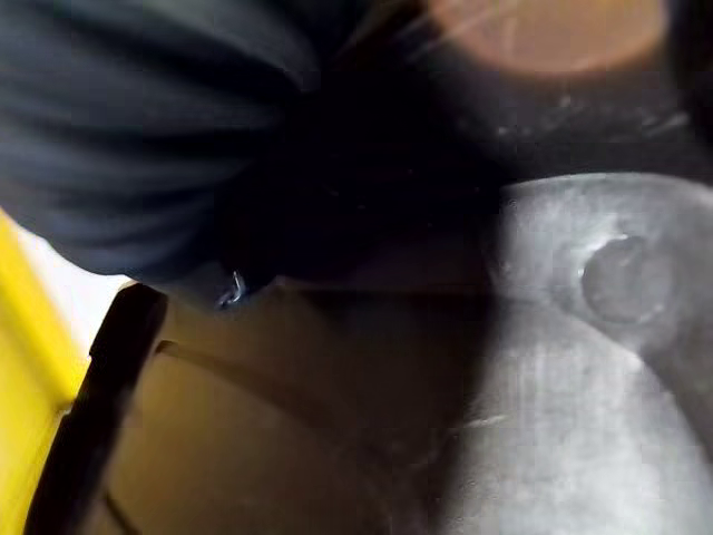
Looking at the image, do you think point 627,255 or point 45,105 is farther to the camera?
point 627,255

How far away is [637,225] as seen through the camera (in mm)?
85

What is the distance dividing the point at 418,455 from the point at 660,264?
7.5 centimetres

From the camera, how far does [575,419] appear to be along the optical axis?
0.270 feet

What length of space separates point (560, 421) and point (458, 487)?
1.15 inches

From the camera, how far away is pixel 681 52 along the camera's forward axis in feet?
0.271

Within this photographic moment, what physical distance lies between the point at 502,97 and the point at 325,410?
101 millimetres

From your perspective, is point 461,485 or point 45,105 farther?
point 461,485

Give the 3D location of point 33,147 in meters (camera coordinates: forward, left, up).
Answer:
(0.061, 0.053, 0.024)

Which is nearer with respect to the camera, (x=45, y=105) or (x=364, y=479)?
(x=45, y=105)

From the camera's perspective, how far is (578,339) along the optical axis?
9.0cm

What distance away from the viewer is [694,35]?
8.6 centimetres

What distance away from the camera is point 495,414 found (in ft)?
0.298

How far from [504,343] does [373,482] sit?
5.3 centimetres

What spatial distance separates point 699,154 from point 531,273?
0.043 m

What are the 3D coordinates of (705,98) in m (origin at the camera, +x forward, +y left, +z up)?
(0.078, -0.083, 0.042)

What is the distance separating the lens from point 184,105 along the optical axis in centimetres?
6.3

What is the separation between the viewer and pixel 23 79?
0.171 ft

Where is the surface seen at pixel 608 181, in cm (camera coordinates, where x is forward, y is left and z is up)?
(9.0, -6.9, 2.6)

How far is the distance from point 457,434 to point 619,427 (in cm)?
3.5

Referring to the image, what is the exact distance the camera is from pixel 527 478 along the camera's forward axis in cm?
8.1
